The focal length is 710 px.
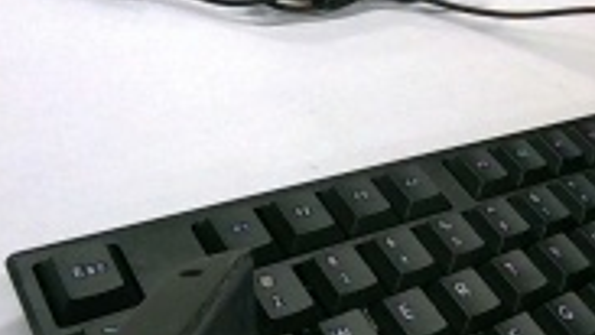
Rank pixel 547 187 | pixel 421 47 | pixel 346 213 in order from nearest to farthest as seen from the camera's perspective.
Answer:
1. pixel 346 213
2. pixel 547 187
3. pixel 421 47

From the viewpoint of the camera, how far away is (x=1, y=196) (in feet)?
0.706

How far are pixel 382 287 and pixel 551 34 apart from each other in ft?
0.772

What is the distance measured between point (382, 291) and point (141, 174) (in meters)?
0.090

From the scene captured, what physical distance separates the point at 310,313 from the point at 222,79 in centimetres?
13.1

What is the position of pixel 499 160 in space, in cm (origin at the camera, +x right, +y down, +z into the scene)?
(6.8, -0.2, 23.3)

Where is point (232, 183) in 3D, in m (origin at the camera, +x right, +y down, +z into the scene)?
(-0.020, 0.006, 0.234)

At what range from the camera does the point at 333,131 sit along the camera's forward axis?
264 millimetres

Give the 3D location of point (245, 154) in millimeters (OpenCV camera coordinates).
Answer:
(-16, -4, 246)

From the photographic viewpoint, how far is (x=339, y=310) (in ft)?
0.575

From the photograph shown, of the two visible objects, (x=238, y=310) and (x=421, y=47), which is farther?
(x=421, y=47)

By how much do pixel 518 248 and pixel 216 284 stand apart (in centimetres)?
13.7

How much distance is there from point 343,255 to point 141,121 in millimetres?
98

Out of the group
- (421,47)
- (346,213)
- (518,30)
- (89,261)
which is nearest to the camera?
(89,261)

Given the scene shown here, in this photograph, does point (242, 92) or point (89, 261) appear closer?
point (89, 261)

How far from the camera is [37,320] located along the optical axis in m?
0.163

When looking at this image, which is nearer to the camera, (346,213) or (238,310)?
(238,310)

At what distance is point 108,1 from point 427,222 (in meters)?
0.173

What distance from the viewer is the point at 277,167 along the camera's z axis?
0.800 feet

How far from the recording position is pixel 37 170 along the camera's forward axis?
22.5cm

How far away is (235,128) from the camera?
0.842 feet

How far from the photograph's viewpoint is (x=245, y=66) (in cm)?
28.8

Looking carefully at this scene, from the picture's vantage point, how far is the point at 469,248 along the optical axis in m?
0.195
